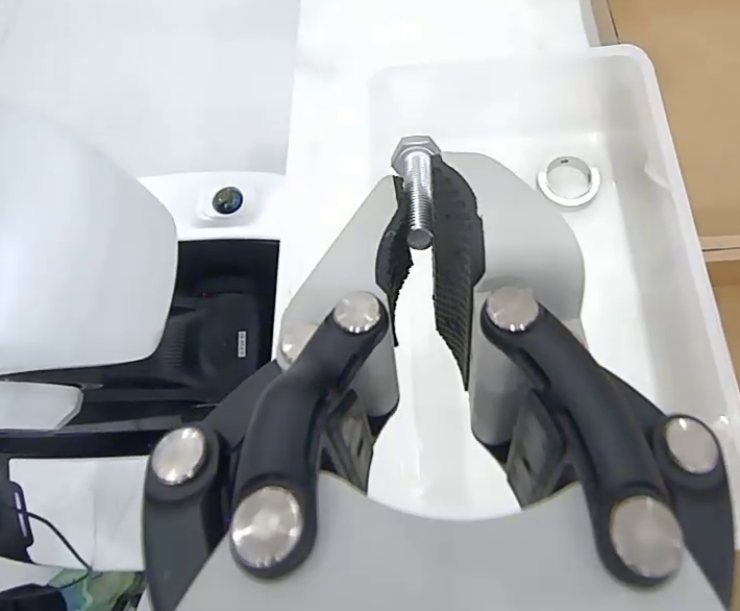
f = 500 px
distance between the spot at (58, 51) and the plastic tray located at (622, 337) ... 165 centimeters.
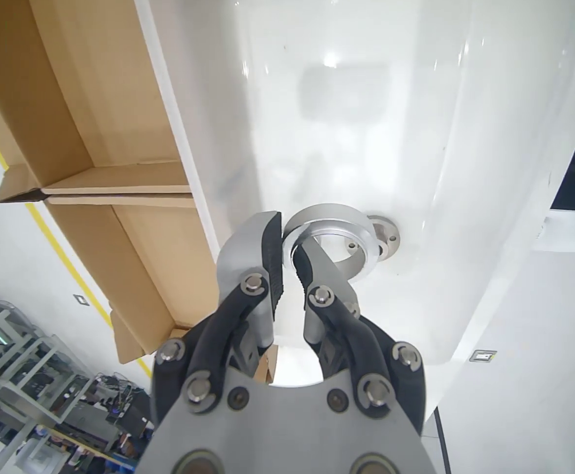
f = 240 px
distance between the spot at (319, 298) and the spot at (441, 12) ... 21 centimeters.
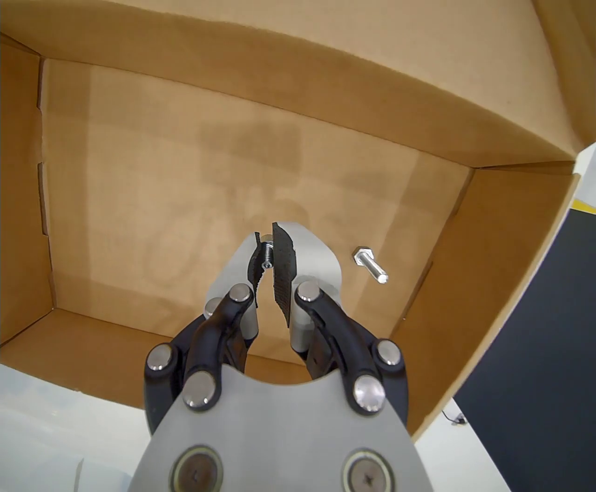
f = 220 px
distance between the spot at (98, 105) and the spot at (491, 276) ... 27 centimeters.
